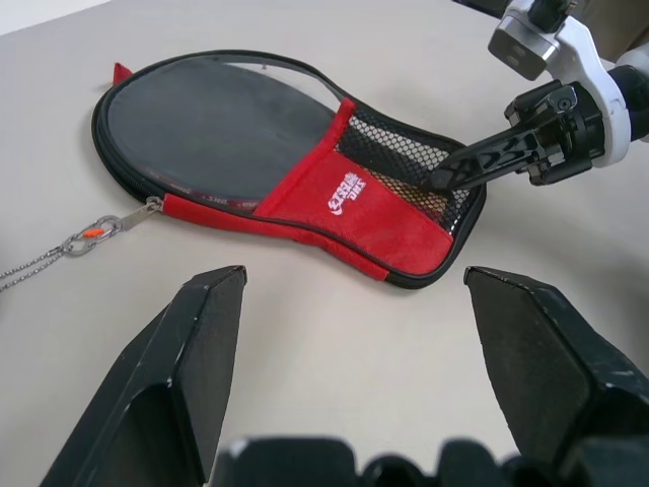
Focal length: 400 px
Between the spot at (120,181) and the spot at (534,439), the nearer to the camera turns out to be the spot at (534,439).
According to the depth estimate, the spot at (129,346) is 0.065 metres from the camera.
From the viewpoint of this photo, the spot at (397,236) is 0.248 metres away.
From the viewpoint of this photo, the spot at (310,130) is 0.289 metres away.
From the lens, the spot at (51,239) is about 0.203 metres away.
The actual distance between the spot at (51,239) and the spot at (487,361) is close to 0.211 metres.
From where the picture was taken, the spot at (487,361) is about 0.093 metres away.
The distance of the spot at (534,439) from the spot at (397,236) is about 0.182 metres.
